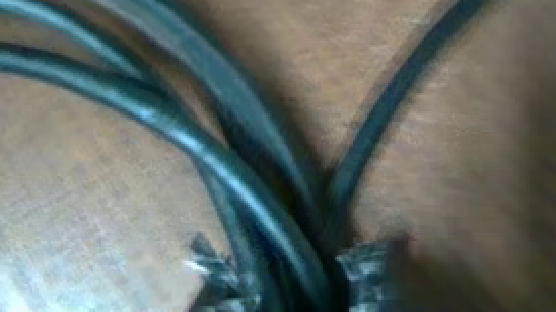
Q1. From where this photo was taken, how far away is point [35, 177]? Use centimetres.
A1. Roughly 10.7 cm from the viewpoint.

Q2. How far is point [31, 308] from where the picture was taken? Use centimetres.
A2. Roughly 10.2 cm.

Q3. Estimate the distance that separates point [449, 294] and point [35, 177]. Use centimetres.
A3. Around 6.7 cm.

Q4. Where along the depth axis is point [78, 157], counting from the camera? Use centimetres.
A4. 10.7 cm from the camera.

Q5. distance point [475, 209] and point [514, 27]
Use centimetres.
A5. About 3.3 cm.

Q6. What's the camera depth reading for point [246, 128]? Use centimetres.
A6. The camera is 10.5 cm from point [246, 128].

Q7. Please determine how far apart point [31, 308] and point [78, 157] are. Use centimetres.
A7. 2.4 cm or so.

